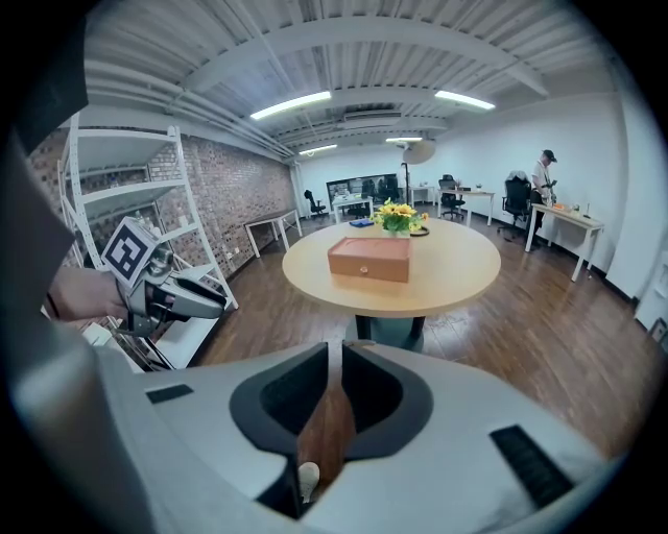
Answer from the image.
### Is the box @ (370, 260) in front of the point at (378, 153), as seen from the camera? Answer yes or no.
yes

### Is the point at (411, 144) in front of the point at (272, 330), as seen from the camera? Answer yes or no.
yes

### Is the point at (196, 234) in front of the point at (318, 323), as seen from the camera? Answer yes or no.
no

### Is the point at (320, 320) in front of the point at (259, 176), as seen from the camera? Answer yes or no.
yes

### Distance between the box @ (370, 260) and the point at (378, 153) please
Use a full sentence.
The Euclidean distance from the box @ (370, 260) to the point at (378, 153) measures 5.44m.

